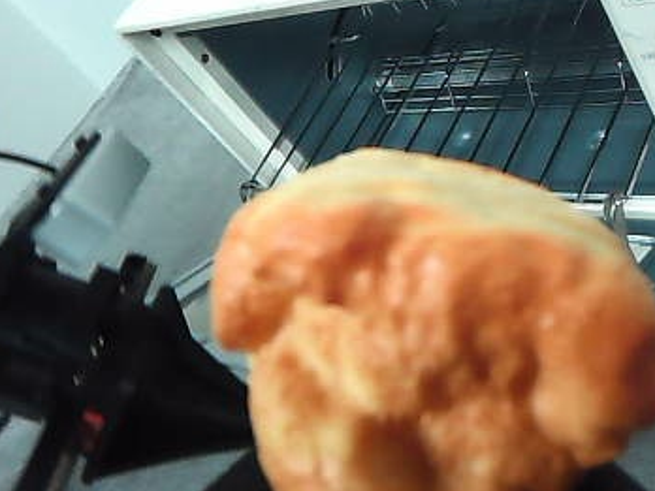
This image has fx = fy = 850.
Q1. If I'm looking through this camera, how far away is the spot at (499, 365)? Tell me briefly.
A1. 8 cm or so.

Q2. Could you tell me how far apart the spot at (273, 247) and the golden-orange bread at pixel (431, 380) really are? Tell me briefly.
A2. I'd say 2 cm.

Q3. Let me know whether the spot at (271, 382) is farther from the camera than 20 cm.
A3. no

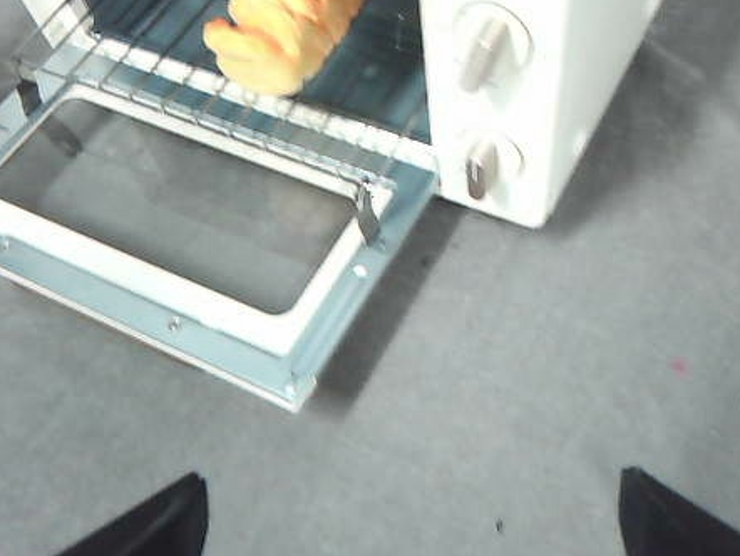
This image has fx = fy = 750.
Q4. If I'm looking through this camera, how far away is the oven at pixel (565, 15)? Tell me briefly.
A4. 31 cm or so.

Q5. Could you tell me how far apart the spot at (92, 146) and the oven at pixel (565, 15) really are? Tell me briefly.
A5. I'd say 36 cm.

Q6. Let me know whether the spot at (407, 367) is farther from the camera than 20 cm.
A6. yes

